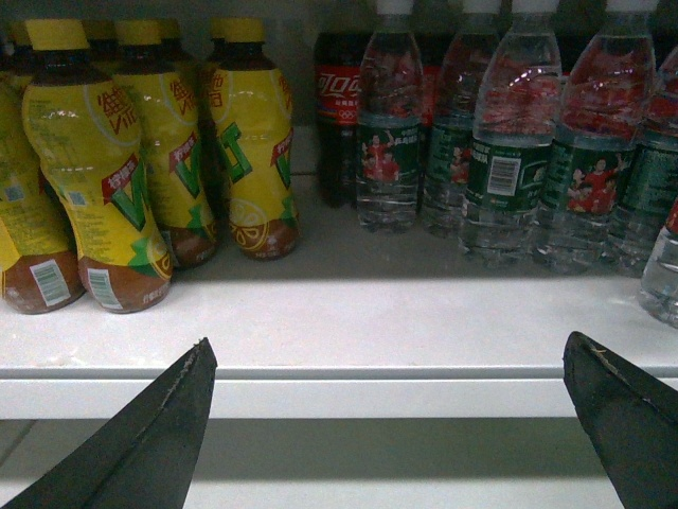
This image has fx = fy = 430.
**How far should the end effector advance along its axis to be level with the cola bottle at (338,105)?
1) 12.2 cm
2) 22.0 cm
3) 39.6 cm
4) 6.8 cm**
3) 39.6 cm

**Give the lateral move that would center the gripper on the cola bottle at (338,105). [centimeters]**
1.7 cm to the left

